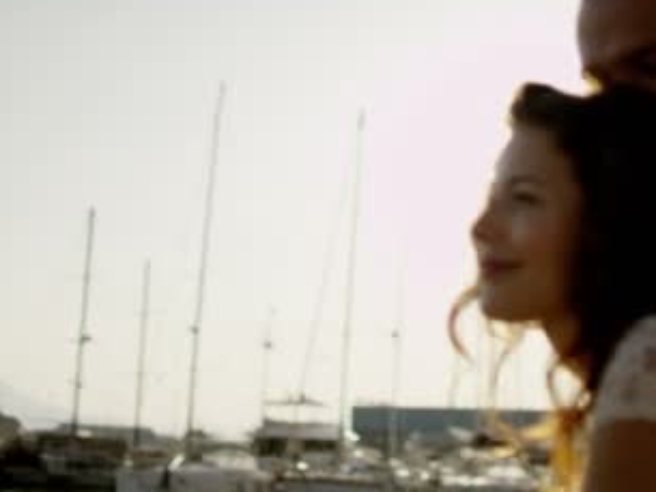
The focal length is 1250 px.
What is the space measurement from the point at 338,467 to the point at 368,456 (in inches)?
641

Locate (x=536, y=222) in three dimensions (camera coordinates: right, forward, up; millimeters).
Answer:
(335, 1989, 38)

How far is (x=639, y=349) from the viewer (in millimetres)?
1742

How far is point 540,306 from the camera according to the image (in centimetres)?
203

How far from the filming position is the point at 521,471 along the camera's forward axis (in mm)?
57149

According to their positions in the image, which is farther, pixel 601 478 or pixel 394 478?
pixel 394 478

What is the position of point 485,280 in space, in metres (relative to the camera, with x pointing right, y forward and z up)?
(0.26, 2.05, -0.06)

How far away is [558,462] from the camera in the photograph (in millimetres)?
2494

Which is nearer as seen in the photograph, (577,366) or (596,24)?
(577,366)

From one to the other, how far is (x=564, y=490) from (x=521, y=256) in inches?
30.2

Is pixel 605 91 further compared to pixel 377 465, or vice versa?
pixel 377 465

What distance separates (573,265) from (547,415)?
1.97 feet

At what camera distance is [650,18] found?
2.68 meters

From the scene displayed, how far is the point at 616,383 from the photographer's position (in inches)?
68.2

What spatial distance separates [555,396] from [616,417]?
626 millimetres

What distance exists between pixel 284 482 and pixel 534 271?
1853 inches

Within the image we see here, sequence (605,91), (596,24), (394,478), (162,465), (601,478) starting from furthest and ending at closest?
(162,465)
(394,478)
(596,24)
(605,91)
(601,478)

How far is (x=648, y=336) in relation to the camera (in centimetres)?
176

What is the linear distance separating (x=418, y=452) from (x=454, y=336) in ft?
227

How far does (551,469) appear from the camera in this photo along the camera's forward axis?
2.59m

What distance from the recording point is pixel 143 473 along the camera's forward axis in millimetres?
51915

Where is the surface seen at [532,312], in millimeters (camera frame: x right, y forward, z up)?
(336, 2041, -110)

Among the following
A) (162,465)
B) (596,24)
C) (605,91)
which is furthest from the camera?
(162,465)
